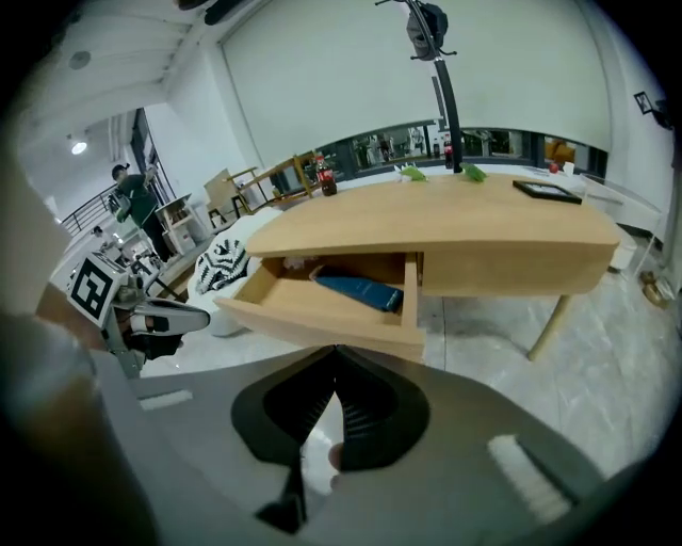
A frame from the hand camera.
the spot at pixel (x=208, y=359) distance to camera (centimeters) = 63.8
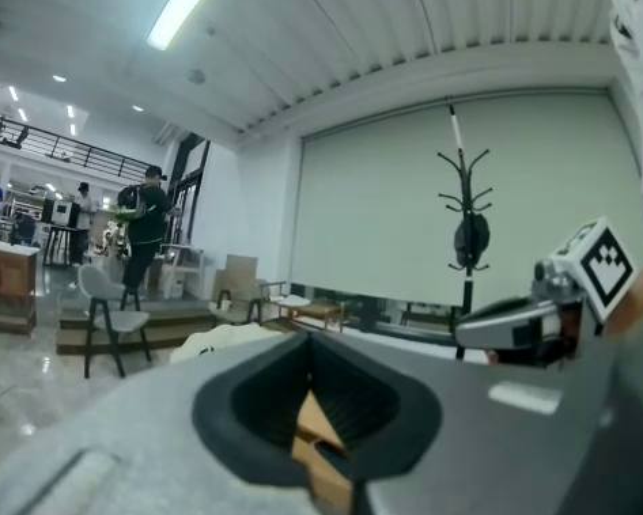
the spot at pixel (x=131, y=320) distance to camera (centimeters) = 112.4
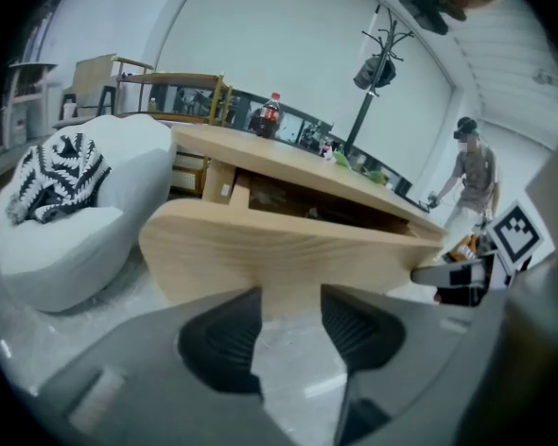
the spot at pixel (x=214, y=104) distance to camera (centimeters) = 52.0
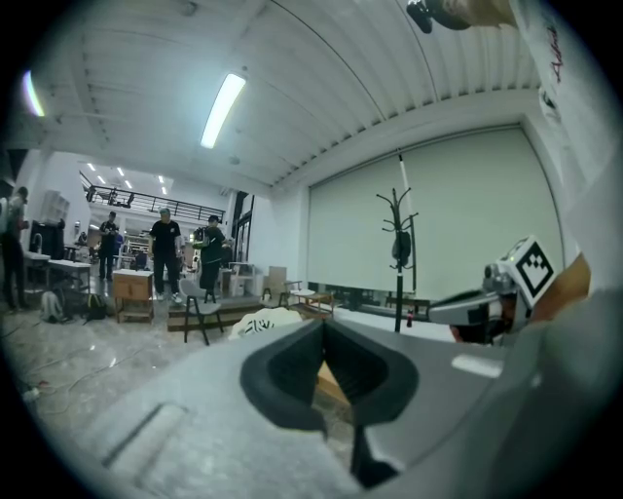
the spot at pixel (x=277, y=243) distance to camera (centimeters) = 297.3
